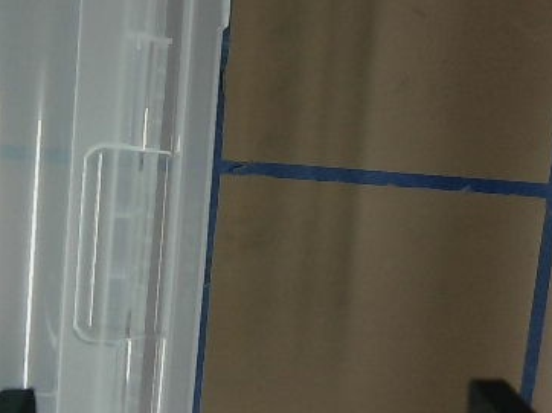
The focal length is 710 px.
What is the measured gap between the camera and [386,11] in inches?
18.72

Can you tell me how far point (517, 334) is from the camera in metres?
0.533

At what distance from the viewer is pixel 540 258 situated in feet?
1.718

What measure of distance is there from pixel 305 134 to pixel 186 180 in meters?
0.201

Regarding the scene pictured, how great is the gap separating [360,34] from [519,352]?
0.830 feet

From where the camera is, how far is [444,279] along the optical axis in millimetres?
518

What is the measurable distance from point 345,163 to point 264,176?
5.6 centimetres

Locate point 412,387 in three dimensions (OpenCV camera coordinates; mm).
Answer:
(95, 128, 531)

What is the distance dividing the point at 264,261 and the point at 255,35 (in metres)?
0.155

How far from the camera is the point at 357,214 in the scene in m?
0.500

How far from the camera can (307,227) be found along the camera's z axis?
0.498m

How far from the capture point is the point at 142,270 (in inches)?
13.90

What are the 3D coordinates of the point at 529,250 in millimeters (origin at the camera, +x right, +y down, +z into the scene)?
(175, 30, 522)

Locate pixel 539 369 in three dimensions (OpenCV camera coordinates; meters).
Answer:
(0.185, 0.115, 0.540)

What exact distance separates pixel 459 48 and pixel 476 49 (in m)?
0.011

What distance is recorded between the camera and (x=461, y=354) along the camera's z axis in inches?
20.88

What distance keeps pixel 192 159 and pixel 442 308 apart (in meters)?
0.287

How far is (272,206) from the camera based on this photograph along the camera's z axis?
19.34 inches
